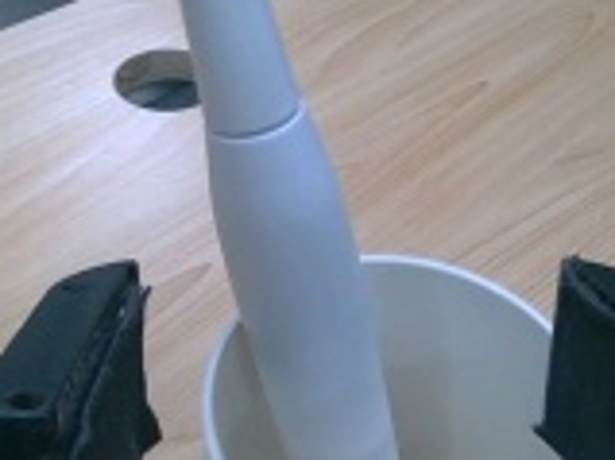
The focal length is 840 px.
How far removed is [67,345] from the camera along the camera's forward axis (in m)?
0.08

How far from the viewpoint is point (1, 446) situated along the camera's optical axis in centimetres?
6.7

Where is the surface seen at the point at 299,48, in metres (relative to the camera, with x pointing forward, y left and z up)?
(0.414, 0.005, 0.088)

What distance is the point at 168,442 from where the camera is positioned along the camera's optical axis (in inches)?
10.02

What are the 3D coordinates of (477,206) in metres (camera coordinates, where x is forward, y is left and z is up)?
(0.341, -0.067, 0.009)

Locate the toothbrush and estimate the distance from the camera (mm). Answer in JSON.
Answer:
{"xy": [292, 245], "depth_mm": 134}

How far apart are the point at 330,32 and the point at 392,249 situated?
0.15m

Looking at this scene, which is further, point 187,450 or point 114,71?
point 114,71

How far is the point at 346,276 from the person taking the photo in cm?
14.2

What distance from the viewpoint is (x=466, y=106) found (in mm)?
389

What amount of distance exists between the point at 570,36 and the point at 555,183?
119mm

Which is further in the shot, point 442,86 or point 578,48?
point 578,48

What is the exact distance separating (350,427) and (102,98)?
0.856 feet

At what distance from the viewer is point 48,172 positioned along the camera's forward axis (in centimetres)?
33.8

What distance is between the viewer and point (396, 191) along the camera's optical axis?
344mm

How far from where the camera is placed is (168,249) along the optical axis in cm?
31.3

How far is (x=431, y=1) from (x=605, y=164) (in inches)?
5.57

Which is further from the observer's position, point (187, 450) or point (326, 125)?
point (326, 125)
